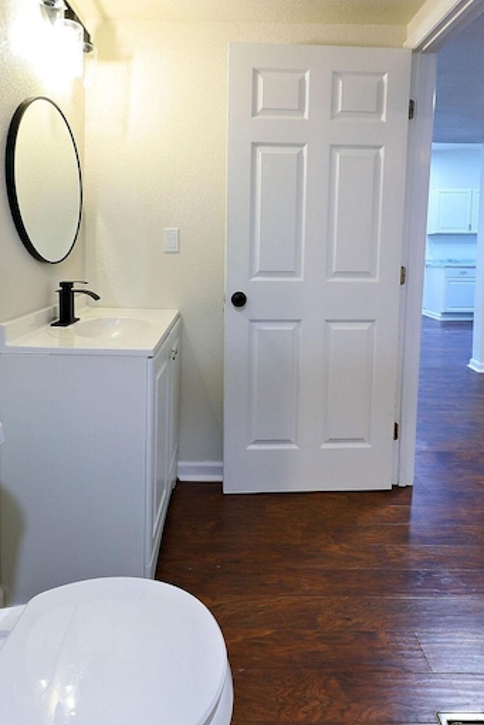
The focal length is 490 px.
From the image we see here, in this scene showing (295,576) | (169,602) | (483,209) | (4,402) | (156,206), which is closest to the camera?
(169,602)

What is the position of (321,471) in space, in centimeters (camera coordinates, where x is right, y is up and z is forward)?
(35, -45, 232)

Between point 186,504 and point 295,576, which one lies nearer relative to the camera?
point 295,576

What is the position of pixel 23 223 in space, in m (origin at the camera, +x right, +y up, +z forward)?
(-0.68, 0.44, 1.46)

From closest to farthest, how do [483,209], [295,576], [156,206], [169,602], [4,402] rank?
[169,602] < [4,402] < [295,576] < [156,206] < [483,209]

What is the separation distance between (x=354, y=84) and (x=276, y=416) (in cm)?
145

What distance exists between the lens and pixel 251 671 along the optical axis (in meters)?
1.45

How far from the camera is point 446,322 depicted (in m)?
6.42

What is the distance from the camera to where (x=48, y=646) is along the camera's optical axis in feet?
2.83

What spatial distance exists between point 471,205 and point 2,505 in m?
6.18

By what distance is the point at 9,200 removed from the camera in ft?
4.54

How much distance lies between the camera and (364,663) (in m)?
1.49

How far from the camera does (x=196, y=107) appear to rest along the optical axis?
2.03 m

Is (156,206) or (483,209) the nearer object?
(156,206)

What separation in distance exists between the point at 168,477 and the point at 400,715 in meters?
1.02

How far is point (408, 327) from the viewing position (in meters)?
2.24

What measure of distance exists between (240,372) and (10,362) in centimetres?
100

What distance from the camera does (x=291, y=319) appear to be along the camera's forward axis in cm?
214

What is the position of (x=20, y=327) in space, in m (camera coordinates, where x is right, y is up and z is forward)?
(-0.68, 0.12, 1.50)

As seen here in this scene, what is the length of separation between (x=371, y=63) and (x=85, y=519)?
199 cm

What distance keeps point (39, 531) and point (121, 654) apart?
82cm

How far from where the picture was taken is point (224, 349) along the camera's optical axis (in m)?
2.18

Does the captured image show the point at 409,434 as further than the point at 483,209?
No
